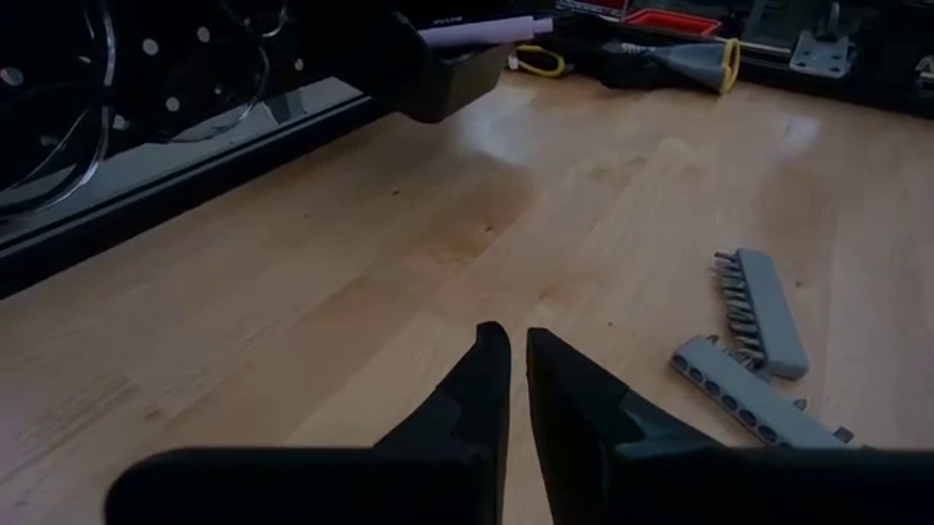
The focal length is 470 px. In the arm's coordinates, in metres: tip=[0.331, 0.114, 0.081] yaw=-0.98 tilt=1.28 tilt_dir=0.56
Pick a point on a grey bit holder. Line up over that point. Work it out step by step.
Grey bit holder: at (740, 393)
Spot straight below the gripper: (481, 519)
Error right in the image ≈ 0.106 m
Error up in the image ≈ 0.047 m
Image right, in the arm's axes = (cos(yaw), sin(yaw)) = (cos(-0.98), sin(-0.98)) = (0.557, -0.830)
Image up, in the arm's axes = (-sin(yaw), cos(yaw)) = (0.830, 0.557)
Move = error right × image right + error up × image up = 0.106 × (0.557, -0.830) + 0.047 × (0.830, 0.557) = (0.098, -0.062) m
New position = tip + move = (0.331, 0.114) + (0.098, -0.062) = (0.429, 0.052) m
Distance to move = √(0.098² + (-0.062)²) = 0.116 m
Already lined up (within 0.02 m)? 0.116 ≥ 0.02, so no
